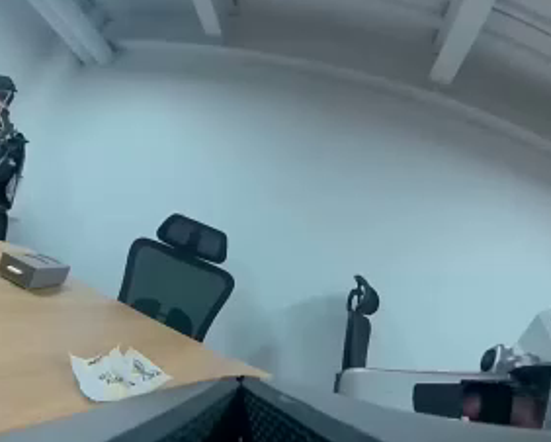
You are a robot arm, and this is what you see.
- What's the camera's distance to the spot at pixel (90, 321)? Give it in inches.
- 25.0 in
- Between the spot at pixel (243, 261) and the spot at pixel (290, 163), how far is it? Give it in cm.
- 69.6 cm
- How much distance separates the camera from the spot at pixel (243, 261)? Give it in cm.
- 175.9 cm
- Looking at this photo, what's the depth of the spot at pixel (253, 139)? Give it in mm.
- 1967 mm
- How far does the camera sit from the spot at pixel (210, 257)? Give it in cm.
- 138.9 cm
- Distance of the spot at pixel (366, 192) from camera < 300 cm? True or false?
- true
